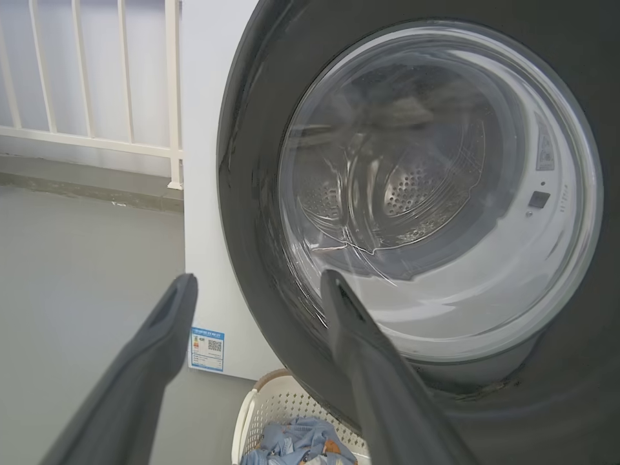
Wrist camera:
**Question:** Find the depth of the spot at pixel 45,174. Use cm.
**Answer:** 115.1 cm

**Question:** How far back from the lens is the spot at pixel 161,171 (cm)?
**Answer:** 126.8 cm

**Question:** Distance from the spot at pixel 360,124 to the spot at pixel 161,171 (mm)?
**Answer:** 1093 mm

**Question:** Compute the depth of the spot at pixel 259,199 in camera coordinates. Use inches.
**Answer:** 16.5 in

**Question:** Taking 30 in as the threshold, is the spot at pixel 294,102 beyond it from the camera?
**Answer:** no

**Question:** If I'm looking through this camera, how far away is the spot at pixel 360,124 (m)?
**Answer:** 0.421 m

